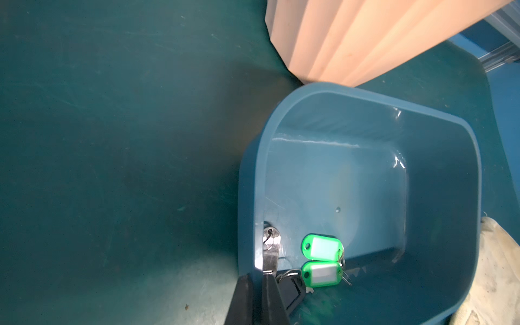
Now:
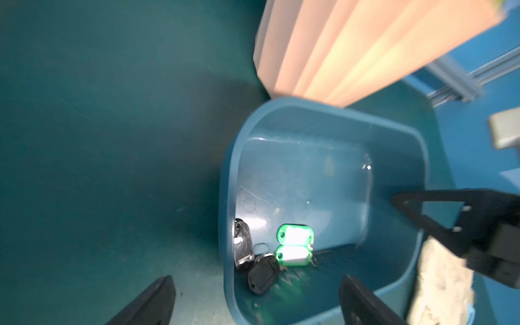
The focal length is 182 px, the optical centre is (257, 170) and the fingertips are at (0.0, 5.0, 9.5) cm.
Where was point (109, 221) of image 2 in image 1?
[98, 225]
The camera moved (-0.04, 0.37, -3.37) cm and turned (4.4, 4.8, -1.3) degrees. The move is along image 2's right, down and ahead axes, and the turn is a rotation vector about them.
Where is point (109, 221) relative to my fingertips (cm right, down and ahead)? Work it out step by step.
Same point in image 1: (98, 225)
Lens distortion: small
Without the rotation = (98, 225) rotated by (-4.4, -4.8, 1.3) degrees = (62, 242)
Disparity in x = 62 - 109 = -47 px
Pixels from centre = 62 - 257 = -195 px
Depth = (focal length × move right - pixels from centre × move ahead) / disparity = (182 × (-0.04) - (-195) × (-3.37)) / (-47) = (-7.28 - 657.15) / (-47) = -664.43 / (-47) = 14.1 cm
Right of the camera ≈ -11.5 cm
Down from the camera ≈ 3.7 cm
Offset = (right, down, depth) - fingertips = (-11.5, 3.7, 14.1) - (0.0, 5.0, 9.5) = (-11.5, -1.3, 4.6) cm
If I closed now, would that point be between the fingertips? no
